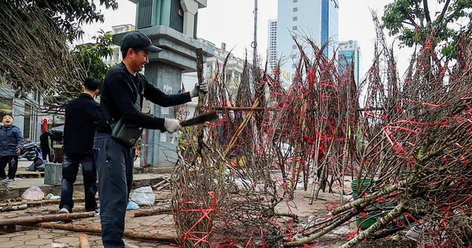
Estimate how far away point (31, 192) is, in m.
5.578
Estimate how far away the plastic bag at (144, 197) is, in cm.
525.0
